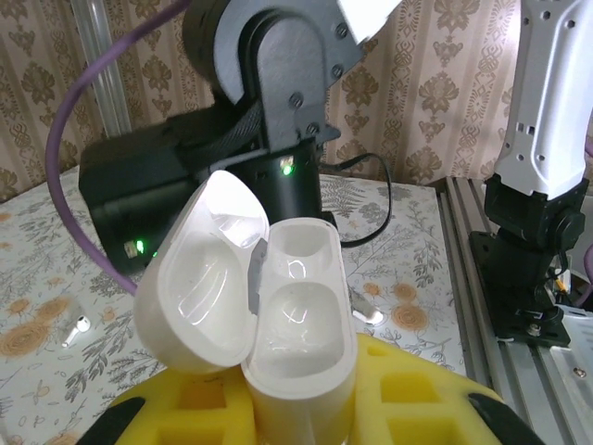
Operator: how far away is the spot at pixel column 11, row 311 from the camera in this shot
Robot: About 39.0 centimetres
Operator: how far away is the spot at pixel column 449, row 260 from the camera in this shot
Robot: About 48.6 centimetres
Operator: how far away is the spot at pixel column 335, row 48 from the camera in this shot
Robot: About 16.8 centimetres
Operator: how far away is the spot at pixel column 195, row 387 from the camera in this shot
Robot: About 6.6 centimetres
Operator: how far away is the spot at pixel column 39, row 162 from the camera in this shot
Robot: About 66.5 centimetres
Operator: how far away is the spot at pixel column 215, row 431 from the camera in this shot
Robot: About 5.4 centimetres
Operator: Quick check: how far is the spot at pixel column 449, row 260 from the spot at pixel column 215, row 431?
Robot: About 48.3 centimetres
